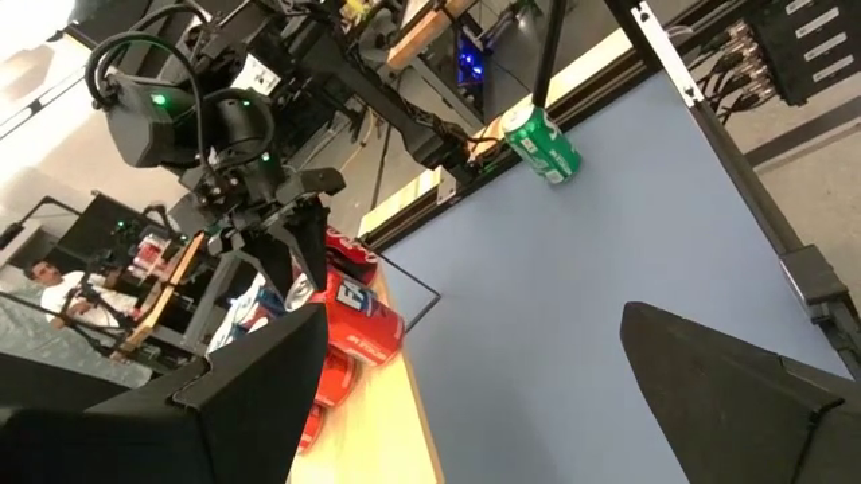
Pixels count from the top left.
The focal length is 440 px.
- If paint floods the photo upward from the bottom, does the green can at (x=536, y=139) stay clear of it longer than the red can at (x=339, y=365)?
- yes
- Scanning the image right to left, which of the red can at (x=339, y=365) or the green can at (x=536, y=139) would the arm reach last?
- the red can
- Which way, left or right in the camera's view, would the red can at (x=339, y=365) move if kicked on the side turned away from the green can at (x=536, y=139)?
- right
